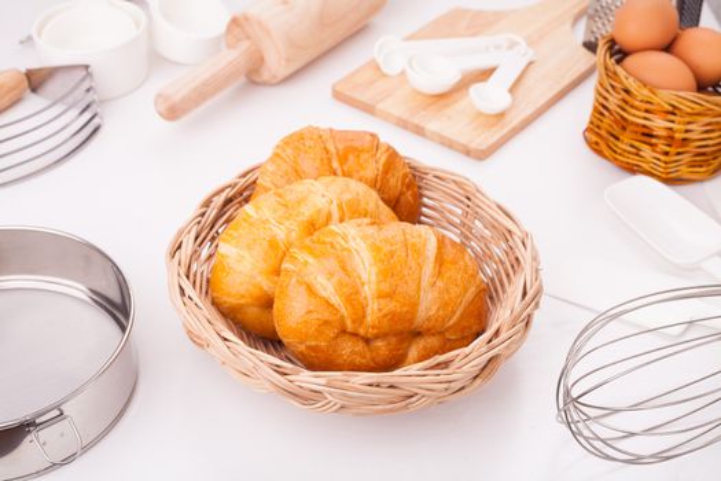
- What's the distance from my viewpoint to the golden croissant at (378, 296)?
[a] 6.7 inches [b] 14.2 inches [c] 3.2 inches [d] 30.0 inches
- [d] 30.0 inches
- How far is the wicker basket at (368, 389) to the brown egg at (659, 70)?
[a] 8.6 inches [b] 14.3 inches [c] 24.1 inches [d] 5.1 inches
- [b] 14.3 inches
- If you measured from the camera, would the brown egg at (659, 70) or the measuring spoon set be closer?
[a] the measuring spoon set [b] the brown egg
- [b] the brown egg
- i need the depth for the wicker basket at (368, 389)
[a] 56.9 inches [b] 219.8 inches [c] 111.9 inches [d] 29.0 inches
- [d] 29.0 inches
